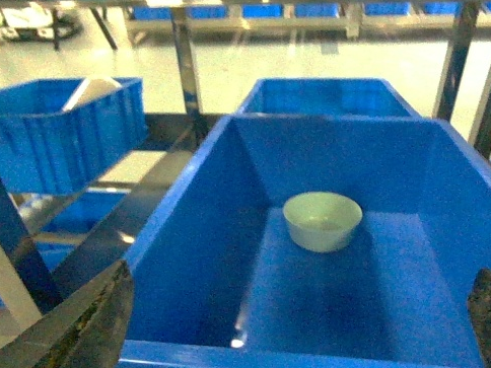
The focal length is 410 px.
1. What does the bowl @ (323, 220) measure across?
11.3 centimeters.
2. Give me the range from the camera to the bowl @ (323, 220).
67.0 centimeters.
